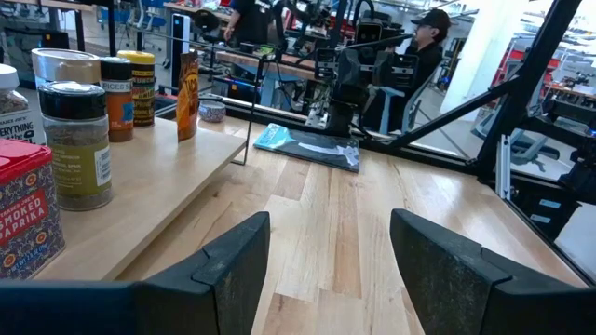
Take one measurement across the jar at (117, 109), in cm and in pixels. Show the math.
True span ~ 10.9 cm
Edges: (114, 57), (120, 142)
Span in pixels = sqrt((120 - 114)**2 + (142 - 57)**2) = 85 px
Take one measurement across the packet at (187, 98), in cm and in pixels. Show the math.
True span ~ 12.9 cm
Edges: (184, 139), (192, 52)
Span in pixels = sqrt((192 - 184)**2 + (139 - 52)**2) = 87 px
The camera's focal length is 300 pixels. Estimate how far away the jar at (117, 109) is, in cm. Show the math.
Depth = focal length * true span / span in pixels = 300 * 10.9 / 85 = 38.5 cm
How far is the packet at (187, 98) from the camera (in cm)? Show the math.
Depth = focal length * true span / span in pixels = 300 * 12.9 / 87 = 44.5 cm
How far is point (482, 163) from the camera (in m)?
0.718
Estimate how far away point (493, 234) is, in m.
0.488
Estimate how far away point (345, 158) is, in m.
0.644
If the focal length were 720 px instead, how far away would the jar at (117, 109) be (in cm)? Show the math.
Depth = focal length * true span / span in pixels = 720 * 10.9 / 85 = 92.3 cm
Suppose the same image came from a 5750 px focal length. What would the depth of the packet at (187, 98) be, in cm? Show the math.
Depth = focal length * true span / span in pixels = 5750 * 12.9 / 87 = 852.6 cm
